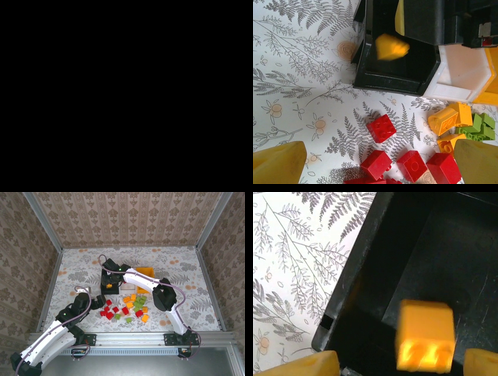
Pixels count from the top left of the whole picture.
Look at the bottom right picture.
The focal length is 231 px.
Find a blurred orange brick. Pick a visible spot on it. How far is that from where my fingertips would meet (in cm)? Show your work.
Where the fingertips would meet: at (401, 360), depth ≈ 9.3 cm
Blurred orange brick: at (425, 334), depth ≈ 13.3 cm
Ahead = object depth − fingertip depth = 13.3 − 9.3 = 4.0 cm
Right of the fingertips ≈ 1.4 cm
Down from the fingertips ≈ 0.0 cm
Straight-line distance = √(ahead² + right² + down²) = √(4.0² + 1.4² + 0.0²) = 4.2 cm
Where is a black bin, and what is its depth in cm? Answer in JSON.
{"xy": [491, 244], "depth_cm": 17.3}
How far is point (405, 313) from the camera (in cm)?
14.0
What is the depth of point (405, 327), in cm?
13.6
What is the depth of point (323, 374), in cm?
7.7
